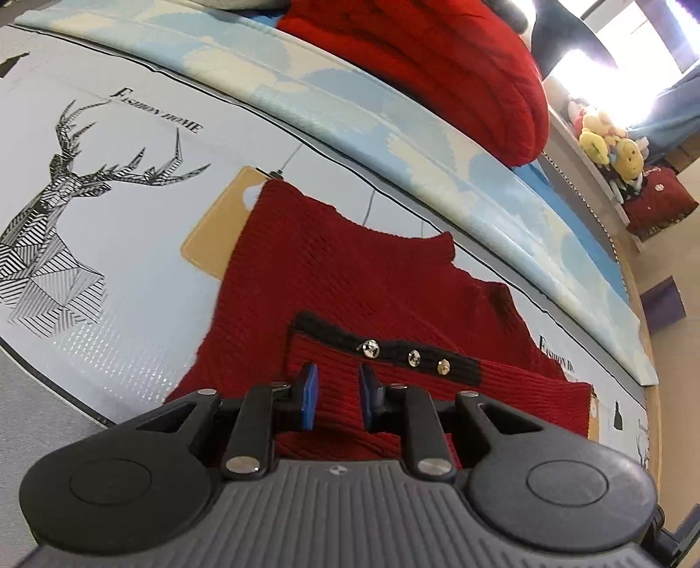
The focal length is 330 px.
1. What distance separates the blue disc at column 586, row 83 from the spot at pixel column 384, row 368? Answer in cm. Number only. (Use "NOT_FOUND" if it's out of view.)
NOT_FOUND
2. I want to know how far the spot at pixel column 191, row 364 is from the spot at pixel column 453, row 122. Answer in cm. Number only.
57.6
3. At what distance from the camera does the spot at pixel column 355, row 306 appear? Answer in cm. Number only.
23.0
4. depth from camera for the blue-and-cream blanket at column 393, row 131
Answer in cm. Number only. (Use "NOT_FOUND" if it's out of view.)
41.4
5. Where in the image can you see a small red knit garment? (Use "NOT_FOUND" if it's out of view.)
column 350, row 279
6. depth from camera for the white mat at column 109, row 245
Answer in cm. Number only. (Use "NOT_FOUND" if it's out of view.)
18.5
